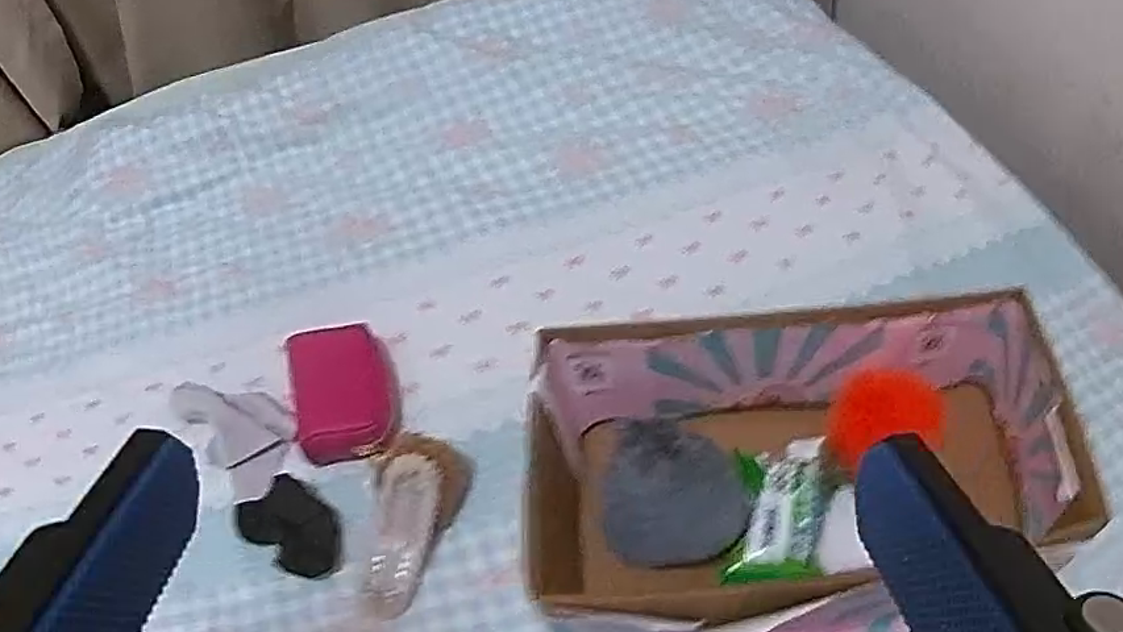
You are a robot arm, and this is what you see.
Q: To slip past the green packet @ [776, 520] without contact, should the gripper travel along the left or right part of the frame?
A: left
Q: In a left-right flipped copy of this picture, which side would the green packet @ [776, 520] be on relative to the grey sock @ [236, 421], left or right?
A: left
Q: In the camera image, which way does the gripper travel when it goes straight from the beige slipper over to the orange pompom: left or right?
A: right
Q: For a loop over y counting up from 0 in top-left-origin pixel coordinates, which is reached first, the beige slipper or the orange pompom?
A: the orange pompom
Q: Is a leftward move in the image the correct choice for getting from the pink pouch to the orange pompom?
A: no
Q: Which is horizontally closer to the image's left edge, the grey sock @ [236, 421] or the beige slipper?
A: the grey sock
